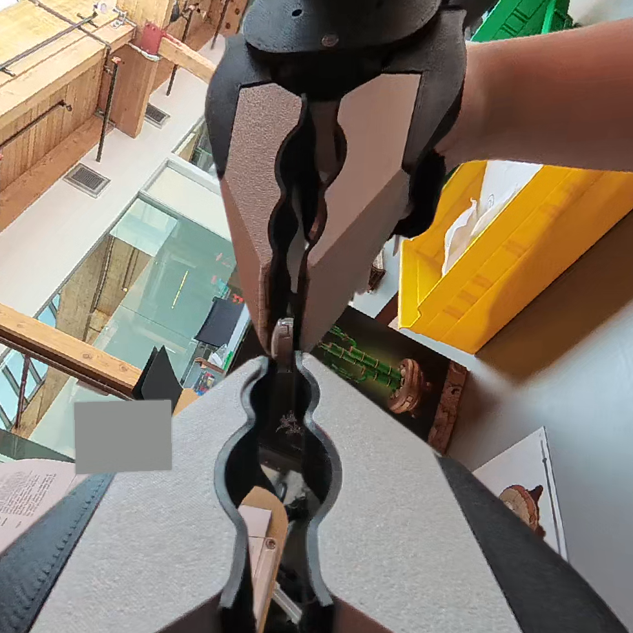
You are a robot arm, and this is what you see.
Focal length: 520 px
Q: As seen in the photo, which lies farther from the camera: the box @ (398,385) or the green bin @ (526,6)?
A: the green bin
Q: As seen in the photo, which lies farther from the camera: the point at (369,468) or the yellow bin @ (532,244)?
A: the yellow bin @ (532,244)
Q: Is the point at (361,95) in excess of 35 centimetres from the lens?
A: no
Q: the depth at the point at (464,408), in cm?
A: 60.0 centimetres
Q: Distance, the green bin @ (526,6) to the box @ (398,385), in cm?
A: 63.0 centimetres
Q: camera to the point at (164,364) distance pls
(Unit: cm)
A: 207.7 centimetres
